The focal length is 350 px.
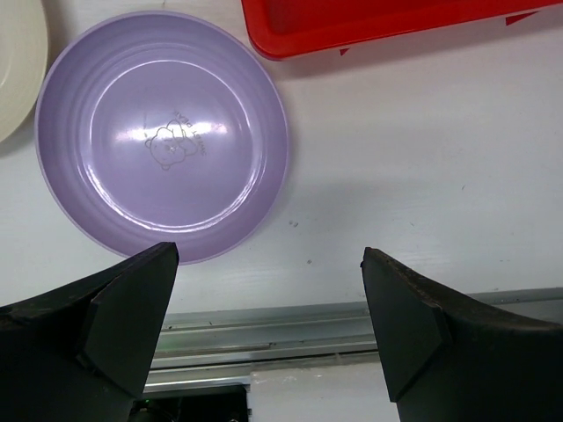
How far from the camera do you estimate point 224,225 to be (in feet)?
1.003

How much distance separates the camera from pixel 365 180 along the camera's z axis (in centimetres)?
31.6

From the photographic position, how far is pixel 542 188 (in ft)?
1.083

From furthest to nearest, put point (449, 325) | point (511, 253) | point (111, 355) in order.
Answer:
point (511, 253)
point (111, 355)
point (449, 325)

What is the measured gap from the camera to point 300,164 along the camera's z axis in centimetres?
30.9

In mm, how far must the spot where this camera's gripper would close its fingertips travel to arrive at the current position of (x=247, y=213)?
155

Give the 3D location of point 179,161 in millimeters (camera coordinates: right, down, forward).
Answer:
(-88, -46, 298)

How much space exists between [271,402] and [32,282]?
0.256 meters

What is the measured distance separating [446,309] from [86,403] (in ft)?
0.296

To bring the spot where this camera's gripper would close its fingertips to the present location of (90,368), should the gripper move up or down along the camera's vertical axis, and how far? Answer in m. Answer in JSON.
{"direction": "down", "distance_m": 0.022}

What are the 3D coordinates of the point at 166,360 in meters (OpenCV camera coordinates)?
(-0.116, 0.147, 0.347)

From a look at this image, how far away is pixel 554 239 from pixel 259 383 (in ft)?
1.084

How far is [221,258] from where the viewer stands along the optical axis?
1.058 feet

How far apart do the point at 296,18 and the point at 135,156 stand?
177 millimetres

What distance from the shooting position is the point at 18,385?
64mm

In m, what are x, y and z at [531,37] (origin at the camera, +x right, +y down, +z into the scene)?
(0.220, -0.155, 0.300)

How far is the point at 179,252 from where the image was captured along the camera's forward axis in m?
0.301

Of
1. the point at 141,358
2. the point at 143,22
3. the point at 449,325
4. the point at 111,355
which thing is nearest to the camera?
the point at 449,325

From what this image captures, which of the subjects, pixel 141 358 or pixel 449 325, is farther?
pixel 141 358

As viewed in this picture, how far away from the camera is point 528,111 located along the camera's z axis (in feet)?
1.028

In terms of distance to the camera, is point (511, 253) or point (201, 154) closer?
point (201, 154)

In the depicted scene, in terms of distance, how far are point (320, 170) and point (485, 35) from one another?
7.25 inches

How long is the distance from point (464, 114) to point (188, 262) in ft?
0.916

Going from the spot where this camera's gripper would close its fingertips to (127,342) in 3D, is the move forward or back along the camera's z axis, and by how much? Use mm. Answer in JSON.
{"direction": "back", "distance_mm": 45}

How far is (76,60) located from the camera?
0.855ft

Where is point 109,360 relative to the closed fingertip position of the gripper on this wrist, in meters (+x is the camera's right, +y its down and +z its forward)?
(-0.041, 0.023, -0.056)

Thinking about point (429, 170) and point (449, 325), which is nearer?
point (449, 325)
